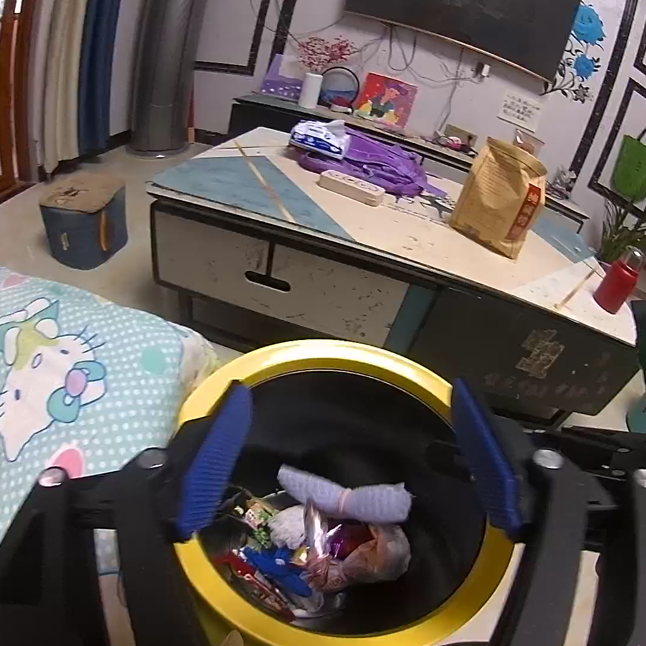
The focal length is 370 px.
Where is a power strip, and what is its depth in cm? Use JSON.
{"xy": [334, 181], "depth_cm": 86.2}
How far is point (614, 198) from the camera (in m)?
1.855
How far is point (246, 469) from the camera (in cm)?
37.9
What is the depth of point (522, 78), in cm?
164.0
